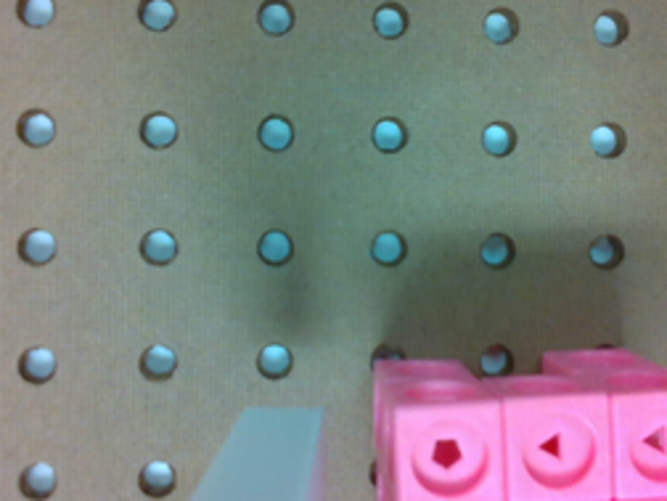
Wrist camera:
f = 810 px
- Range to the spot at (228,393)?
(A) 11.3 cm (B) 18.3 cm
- B
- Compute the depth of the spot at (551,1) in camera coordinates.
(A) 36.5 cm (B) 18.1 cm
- B
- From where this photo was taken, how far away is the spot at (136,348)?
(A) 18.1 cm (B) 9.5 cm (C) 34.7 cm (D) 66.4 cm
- A
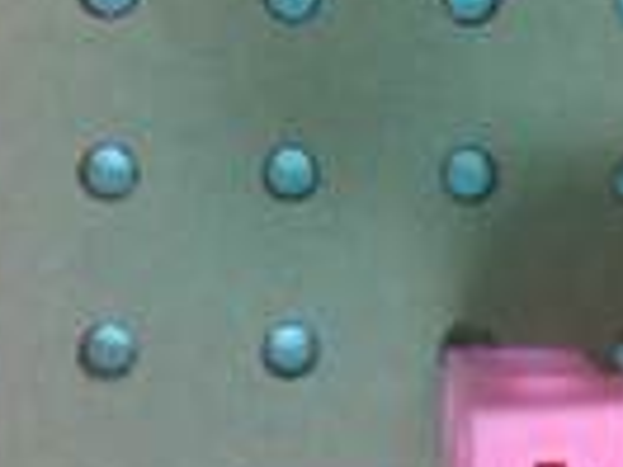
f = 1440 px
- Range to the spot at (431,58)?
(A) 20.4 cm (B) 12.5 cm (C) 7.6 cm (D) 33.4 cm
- A
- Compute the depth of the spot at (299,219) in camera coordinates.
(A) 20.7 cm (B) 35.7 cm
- A
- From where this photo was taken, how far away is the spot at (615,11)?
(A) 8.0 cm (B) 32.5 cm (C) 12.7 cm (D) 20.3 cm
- D
